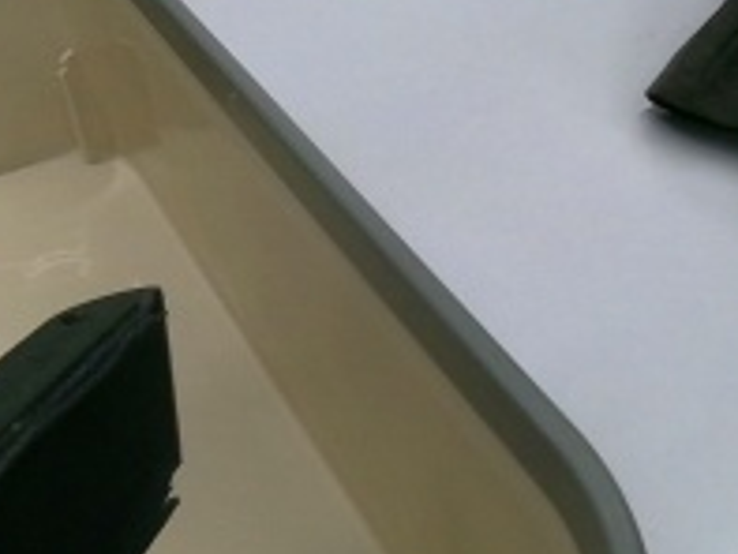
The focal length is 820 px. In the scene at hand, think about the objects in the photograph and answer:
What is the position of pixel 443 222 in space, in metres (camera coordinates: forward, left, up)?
(0.270, -0.025, 0.018)

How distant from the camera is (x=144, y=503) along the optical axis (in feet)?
0.29

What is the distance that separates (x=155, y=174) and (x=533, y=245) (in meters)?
0.12

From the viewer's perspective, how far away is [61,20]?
0.26 m

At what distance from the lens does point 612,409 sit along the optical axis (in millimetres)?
215

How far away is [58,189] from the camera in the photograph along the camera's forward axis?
0.28 meters

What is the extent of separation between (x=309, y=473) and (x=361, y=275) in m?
0.09

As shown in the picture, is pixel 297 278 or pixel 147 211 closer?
pixel 297 278

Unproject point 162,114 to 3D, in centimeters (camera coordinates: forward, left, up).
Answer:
(23.1, 5.6, 4.5)

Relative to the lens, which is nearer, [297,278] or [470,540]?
[470,540]

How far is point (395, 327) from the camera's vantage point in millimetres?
131

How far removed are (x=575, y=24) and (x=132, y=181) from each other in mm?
202

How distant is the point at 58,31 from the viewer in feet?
0.85

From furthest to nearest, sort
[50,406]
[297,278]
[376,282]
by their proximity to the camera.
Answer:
1. [297,278]
2. [376,282]
3. [50,406]

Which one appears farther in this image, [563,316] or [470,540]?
[563,316]

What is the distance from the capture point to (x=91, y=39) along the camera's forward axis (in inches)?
10.12

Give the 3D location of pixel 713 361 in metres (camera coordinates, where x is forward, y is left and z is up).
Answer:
(0.224, -0.098, -0.024)

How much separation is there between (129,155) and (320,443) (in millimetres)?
133

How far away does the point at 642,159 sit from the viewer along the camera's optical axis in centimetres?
28.8

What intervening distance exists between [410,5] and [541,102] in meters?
0.09

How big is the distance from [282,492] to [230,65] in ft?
0.34

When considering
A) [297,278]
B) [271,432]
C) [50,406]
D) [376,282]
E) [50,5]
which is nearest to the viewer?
[50,406]

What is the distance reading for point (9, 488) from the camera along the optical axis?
6.6 cm
